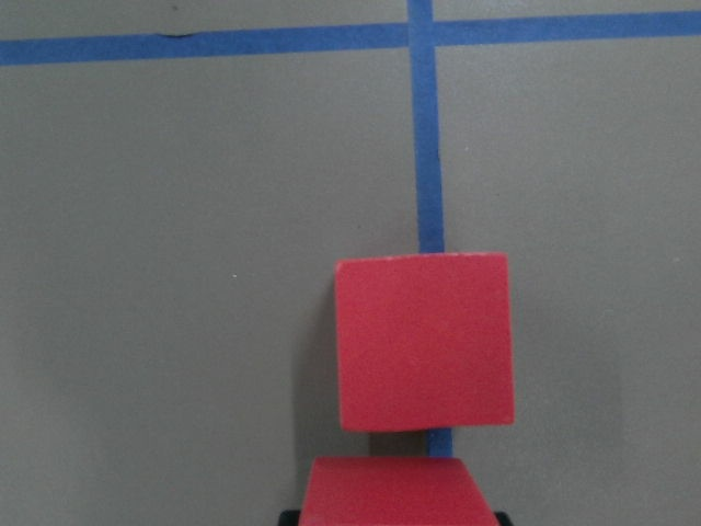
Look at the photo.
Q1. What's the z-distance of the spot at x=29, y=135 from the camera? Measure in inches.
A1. 7.8

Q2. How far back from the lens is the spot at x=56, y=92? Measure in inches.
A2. 7.8

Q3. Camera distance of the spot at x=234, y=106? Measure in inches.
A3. 7.8

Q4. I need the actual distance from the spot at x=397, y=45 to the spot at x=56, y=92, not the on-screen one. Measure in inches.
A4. 5.3

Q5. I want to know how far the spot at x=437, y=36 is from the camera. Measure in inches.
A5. 7.8

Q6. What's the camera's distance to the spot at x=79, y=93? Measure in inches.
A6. 7.8

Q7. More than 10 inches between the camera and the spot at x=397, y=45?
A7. no

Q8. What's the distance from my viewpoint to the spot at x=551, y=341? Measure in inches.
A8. 7.7

